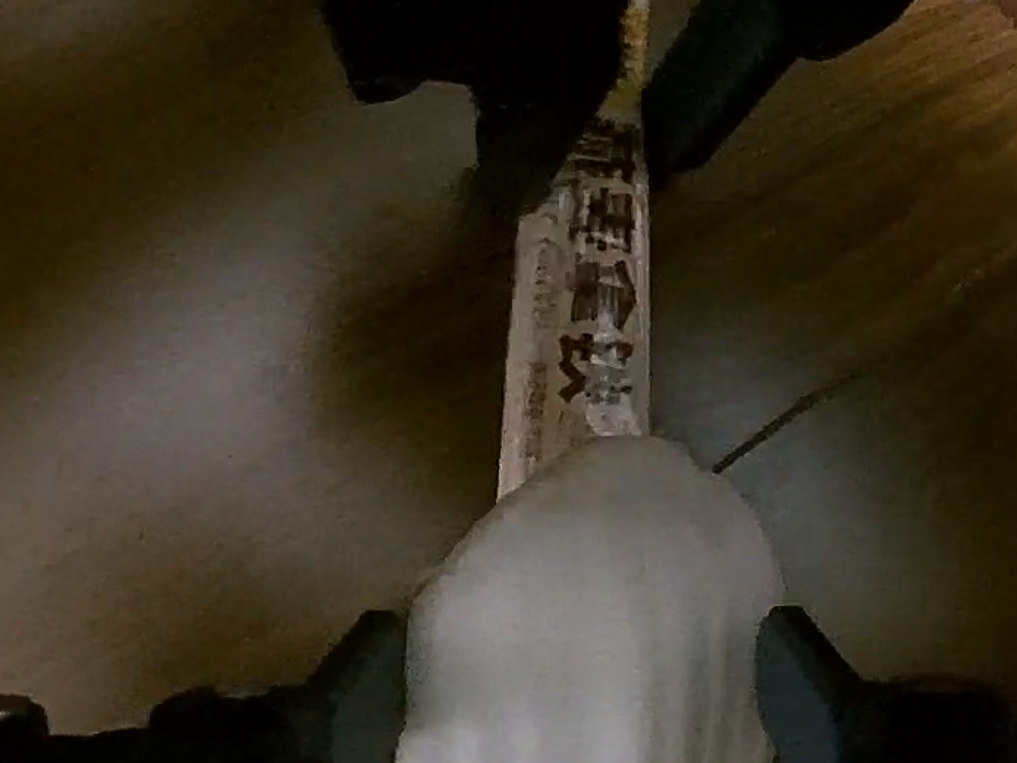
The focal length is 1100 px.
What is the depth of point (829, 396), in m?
0.203
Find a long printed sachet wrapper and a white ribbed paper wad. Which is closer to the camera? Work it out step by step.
Long printed sachet wrapper: at (581, 307), depth ≈ 16.5 cm
White ribbed paper wad: at (589, 718), depth ≈ 12.5 cm
Comparison: 12.5 < 16.5
Closer to the camera: white ribbed paper wad
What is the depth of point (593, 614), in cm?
12.9
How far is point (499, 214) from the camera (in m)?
0.195
